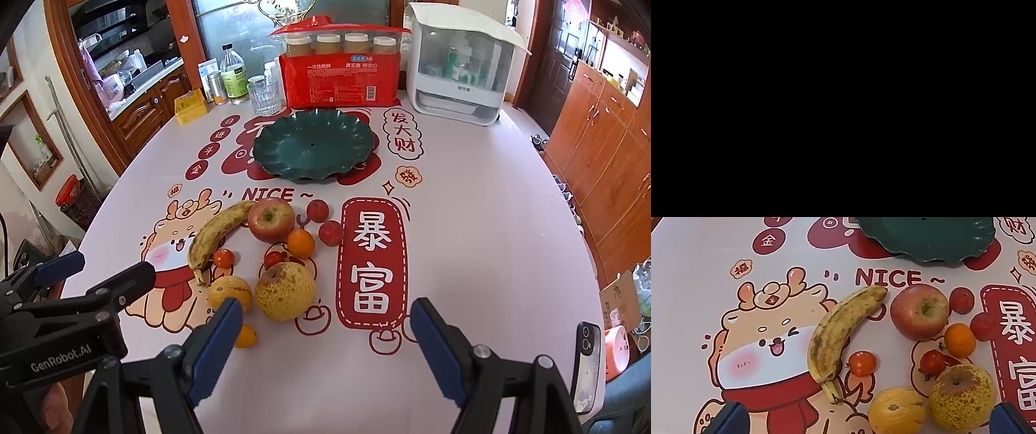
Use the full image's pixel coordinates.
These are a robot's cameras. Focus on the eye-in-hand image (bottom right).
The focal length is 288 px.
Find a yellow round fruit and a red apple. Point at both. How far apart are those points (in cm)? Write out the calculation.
Yellow round fruit: pixel (897, 413), depth ≈ 23.9 cm
Red apple: pixel (919, 311), depth ≈ 29.4 cm
Offset across the image ≈ 9.4 cm
Depth offset = 29.4 - 23.9 = 5.5 cm
Total distance = sqrt(offset across the image^2 + depth offset^2) = sqrt(9.4^2 + 5.5^2) = 10.9 cm
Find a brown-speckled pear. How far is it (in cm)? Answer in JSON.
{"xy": [963, 399], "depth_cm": 23.9}
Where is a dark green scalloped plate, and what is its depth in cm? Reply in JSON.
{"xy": [923, 221], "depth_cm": 44.2}
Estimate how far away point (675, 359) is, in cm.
31.1
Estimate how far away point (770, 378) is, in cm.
30.3
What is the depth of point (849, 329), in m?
0.311
